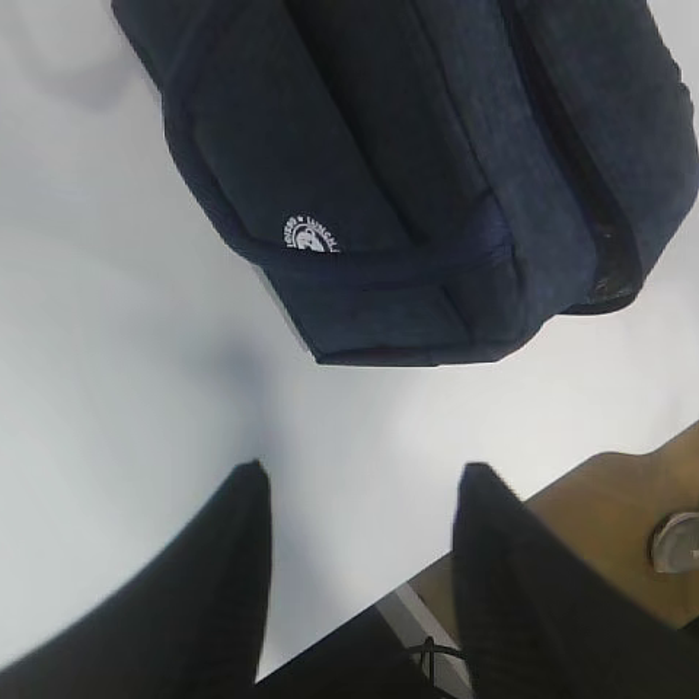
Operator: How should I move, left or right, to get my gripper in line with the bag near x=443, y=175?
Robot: The answer is right.
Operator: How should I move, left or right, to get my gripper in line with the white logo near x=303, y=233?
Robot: The answer is left.
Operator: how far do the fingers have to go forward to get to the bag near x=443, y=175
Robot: About 153 millimeters.
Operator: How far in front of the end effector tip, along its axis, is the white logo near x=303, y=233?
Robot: Close to 190 millimeters.
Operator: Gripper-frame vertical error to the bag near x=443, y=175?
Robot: Shift 35 millimeters up.
